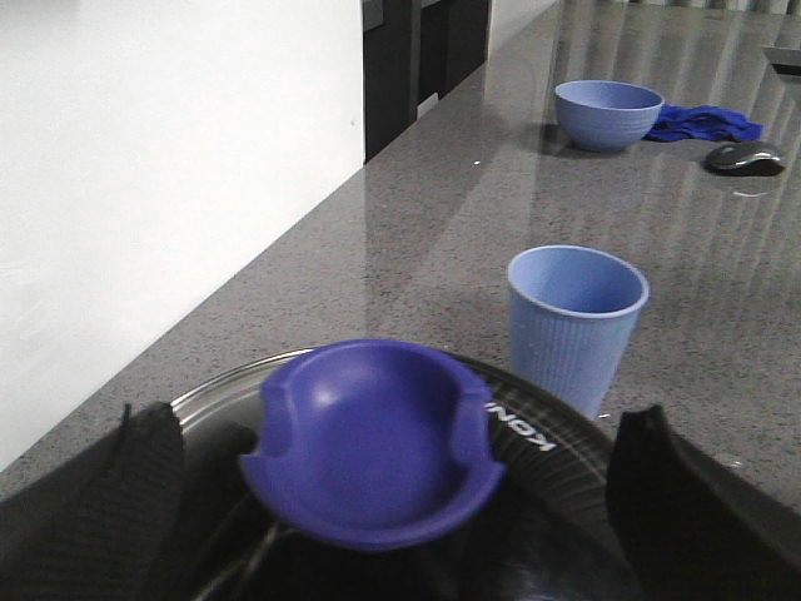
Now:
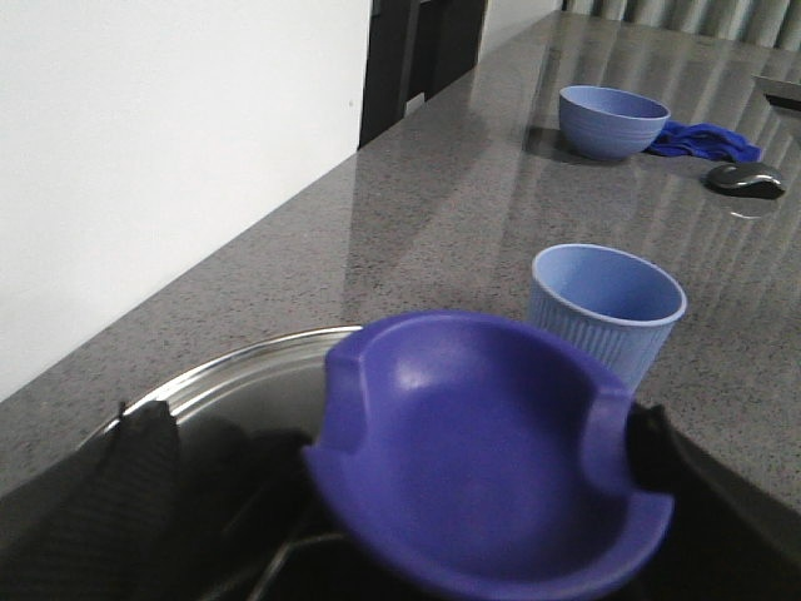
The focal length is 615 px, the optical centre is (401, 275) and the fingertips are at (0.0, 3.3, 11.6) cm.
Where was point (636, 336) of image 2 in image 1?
[601, 326]
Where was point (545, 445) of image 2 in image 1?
[424, 435]
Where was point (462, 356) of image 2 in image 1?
[368, 374]
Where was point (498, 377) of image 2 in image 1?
[395, 388]
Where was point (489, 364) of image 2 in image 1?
[389, 379]
